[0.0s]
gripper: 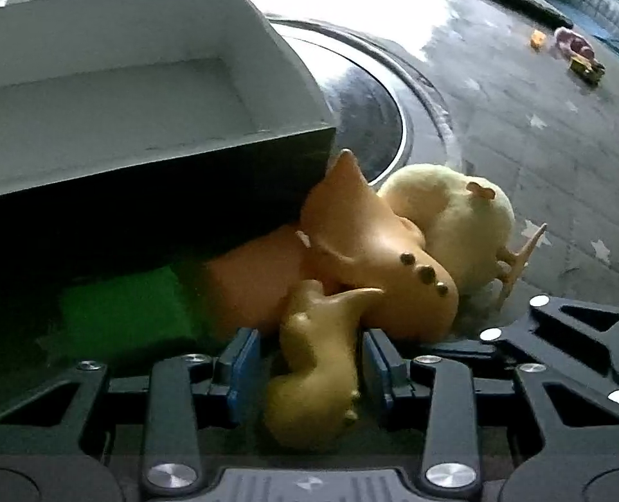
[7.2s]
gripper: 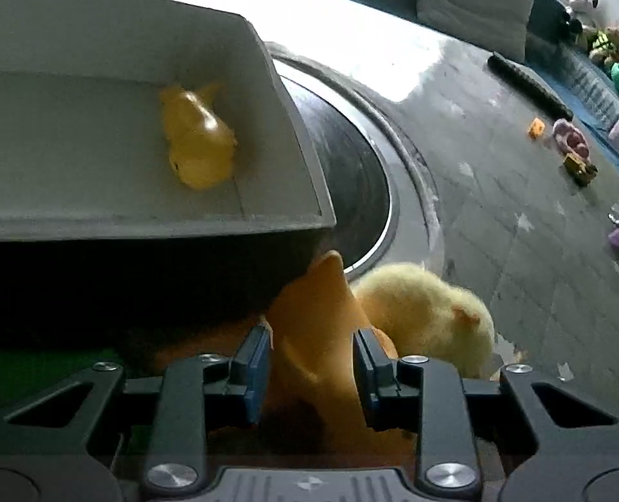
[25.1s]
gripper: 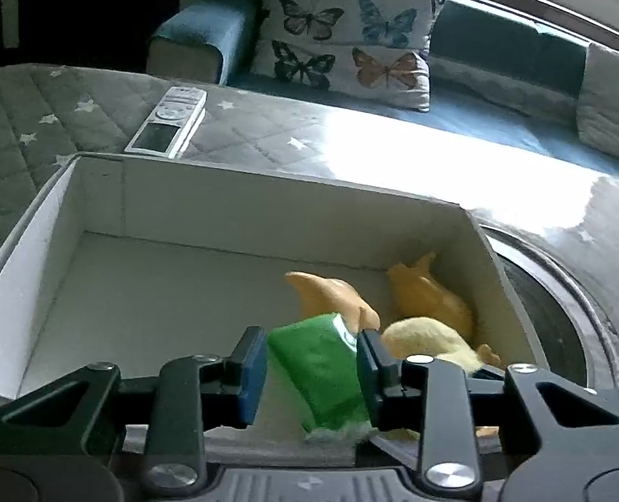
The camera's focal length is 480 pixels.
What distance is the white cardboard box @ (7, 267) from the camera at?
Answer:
205 mm.
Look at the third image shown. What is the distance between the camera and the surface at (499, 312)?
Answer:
272 mm.
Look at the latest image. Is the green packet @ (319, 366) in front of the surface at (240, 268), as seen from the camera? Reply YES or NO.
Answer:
YES.
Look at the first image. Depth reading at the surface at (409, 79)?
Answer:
402 mm.
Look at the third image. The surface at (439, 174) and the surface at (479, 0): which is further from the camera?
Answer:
The surface at (479, 0).
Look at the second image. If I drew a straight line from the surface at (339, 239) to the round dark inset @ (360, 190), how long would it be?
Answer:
57 mm.
